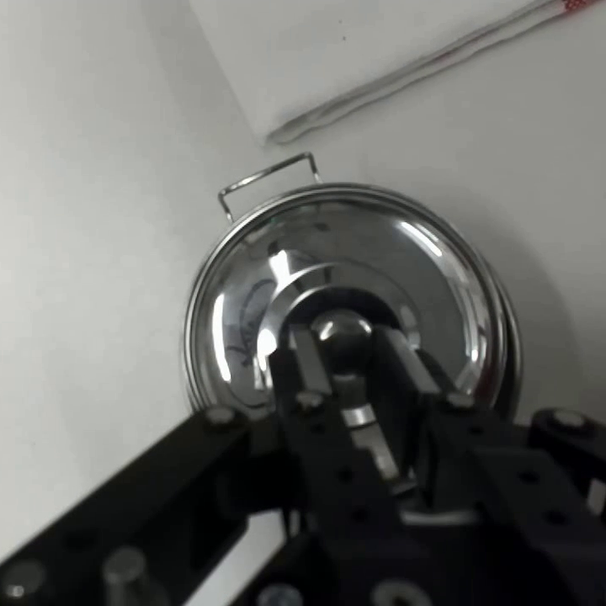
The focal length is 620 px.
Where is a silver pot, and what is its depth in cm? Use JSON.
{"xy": [341, 242], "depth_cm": 19.3}
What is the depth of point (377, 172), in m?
0.228
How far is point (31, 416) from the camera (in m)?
0.240
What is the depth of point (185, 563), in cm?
10.7
